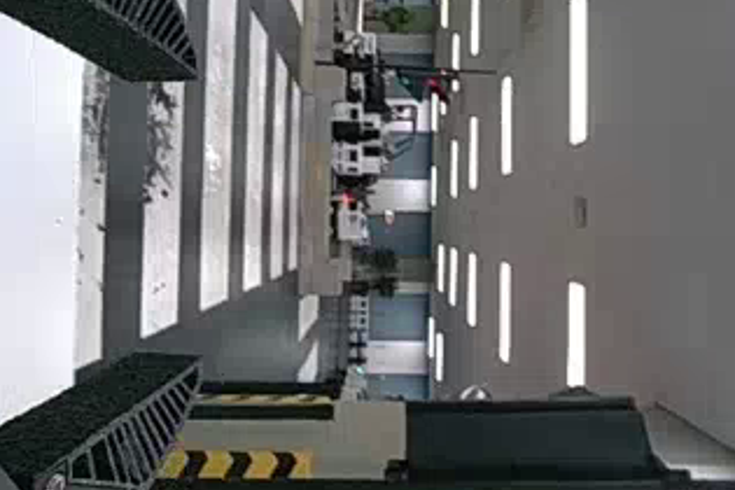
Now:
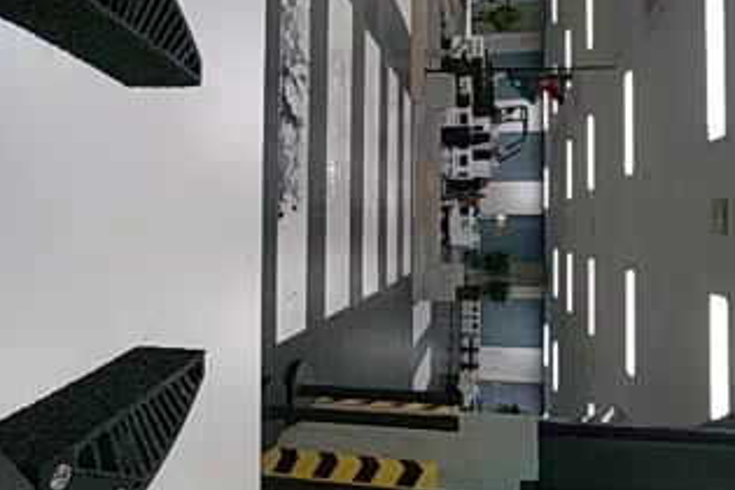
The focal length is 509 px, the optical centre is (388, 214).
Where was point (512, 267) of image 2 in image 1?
[400, 262]
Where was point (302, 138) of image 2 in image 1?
[175, 120]
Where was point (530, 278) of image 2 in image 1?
[417, 274]
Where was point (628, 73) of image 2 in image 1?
[507, 79]
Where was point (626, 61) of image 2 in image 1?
[506, 68]
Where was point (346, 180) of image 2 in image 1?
[226, 168]
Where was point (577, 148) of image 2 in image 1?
[461, 148]
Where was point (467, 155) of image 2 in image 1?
[357, 150]
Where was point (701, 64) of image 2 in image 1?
[567, 73]
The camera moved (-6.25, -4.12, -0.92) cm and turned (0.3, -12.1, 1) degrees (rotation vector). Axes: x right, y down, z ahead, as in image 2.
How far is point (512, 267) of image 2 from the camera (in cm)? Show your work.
Same point in image 1: (400, 262)
Lens distortion: small
Without the rotation = (400, 262) rotated by (-0.3, 12.1, -1) degrees = (511, 265)
Disparity in y = 265 - 267 = -2 px, too small to triangulate
Depth by eye ≈ 1379.8 cm
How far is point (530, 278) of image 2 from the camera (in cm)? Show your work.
Same point in image 1: (417, 274)
Lens distortion: small
Without the rotation = (417, 274) rotated by (-0.3, 12.1, -1) degrees = (529, 277)
Disparity in x = 529 - 530 = -1 px, too small to triangulate
Depth by eye ≈ 1369.9 cm
